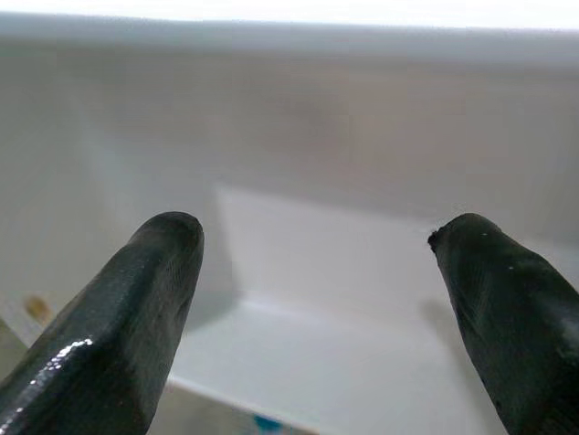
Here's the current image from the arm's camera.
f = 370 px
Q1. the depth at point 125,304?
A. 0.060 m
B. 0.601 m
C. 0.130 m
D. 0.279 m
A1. A

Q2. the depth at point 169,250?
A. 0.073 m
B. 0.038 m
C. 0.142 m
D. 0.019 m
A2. A

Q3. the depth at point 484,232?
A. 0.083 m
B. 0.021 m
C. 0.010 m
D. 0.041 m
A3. A

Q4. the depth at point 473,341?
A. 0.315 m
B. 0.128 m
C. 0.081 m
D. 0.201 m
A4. C

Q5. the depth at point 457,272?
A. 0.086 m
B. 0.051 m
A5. A

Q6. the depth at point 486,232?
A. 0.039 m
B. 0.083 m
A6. B

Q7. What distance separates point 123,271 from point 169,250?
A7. 0.010 m.

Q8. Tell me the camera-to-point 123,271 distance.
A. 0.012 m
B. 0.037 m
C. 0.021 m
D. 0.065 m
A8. D

